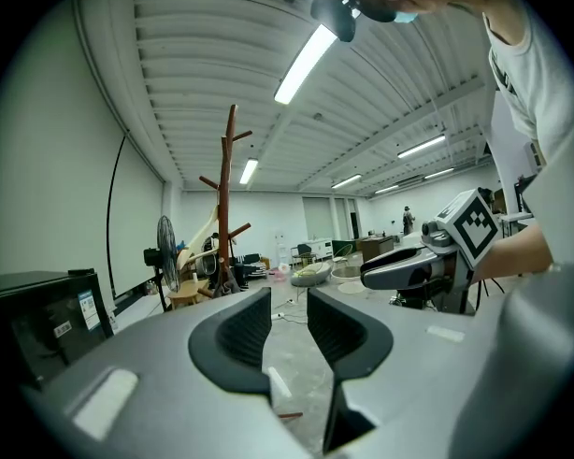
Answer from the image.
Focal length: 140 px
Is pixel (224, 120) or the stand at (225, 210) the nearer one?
the stand at (225, 210)

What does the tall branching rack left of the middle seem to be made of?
Brown wood

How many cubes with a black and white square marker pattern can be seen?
One

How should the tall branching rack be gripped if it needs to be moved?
Hold it firmly by its main upright post rather than by a peg, and keep it upright so it doesn't tip.

